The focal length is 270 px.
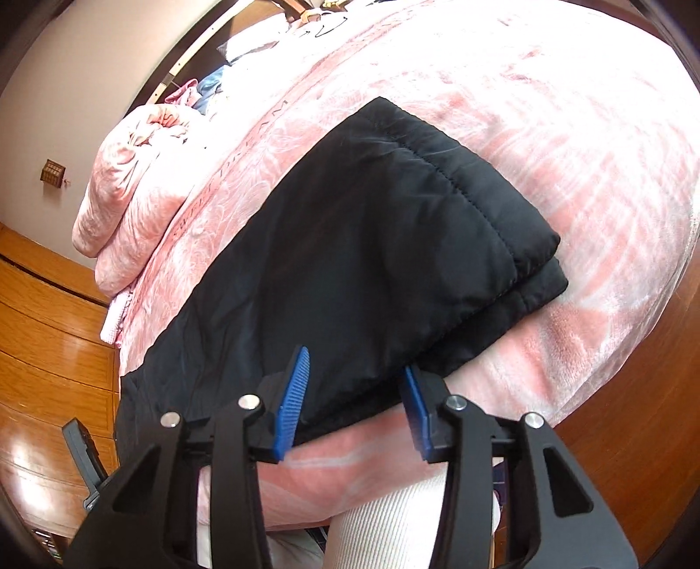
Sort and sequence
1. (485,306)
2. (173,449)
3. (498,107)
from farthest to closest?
(498,107) → (485,306) → (173,449)

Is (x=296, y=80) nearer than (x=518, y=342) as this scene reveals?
No

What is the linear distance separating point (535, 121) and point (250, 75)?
1380mm

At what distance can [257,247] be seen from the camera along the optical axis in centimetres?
20.2

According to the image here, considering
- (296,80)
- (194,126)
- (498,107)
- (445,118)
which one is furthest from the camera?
(194,126)

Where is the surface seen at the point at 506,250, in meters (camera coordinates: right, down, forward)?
(0.062, -0.015, 0.094)

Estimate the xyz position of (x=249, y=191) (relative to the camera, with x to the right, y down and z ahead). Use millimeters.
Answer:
(-141, -133, 336)

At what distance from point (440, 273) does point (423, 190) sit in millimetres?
45

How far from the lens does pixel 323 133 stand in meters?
0.272

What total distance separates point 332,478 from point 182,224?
2.013 ft

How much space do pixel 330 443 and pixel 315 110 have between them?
1.250 ft

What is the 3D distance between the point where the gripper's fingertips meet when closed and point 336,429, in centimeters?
4.2

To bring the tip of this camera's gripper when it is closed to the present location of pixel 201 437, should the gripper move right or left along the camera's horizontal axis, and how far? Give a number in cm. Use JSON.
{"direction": "left", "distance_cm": 4.7}

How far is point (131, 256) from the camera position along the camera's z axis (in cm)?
65.8

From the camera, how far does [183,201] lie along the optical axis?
62.3 cm

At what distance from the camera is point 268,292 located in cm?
18.0

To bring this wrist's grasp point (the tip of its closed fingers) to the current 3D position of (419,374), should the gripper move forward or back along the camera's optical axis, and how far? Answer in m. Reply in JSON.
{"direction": "back", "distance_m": 0.035}

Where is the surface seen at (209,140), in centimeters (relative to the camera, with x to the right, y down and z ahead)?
(-51.8, -53.8, 77.6)

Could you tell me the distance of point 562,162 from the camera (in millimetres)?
106

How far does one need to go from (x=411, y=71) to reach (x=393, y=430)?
1.112 feet

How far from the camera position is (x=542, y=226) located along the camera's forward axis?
91mm

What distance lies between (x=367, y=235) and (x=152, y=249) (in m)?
0.840

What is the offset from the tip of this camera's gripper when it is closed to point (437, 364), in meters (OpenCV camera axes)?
(0.038, -0.002, -0.015)

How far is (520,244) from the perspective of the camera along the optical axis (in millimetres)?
92

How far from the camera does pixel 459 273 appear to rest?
4.03 inches

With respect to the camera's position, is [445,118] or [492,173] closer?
[492,173]

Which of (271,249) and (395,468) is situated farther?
(271,249)
